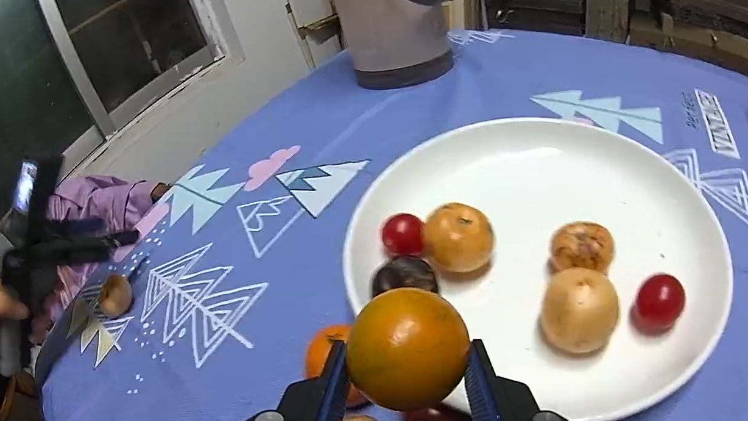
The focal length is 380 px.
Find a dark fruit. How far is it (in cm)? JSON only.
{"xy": [406, 271], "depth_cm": 21.9}
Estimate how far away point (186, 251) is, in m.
0.34
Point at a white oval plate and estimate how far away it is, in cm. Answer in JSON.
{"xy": [535, 174], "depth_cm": 29.2}
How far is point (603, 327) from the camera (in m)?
0.17
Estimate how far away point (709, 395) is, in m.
0.15
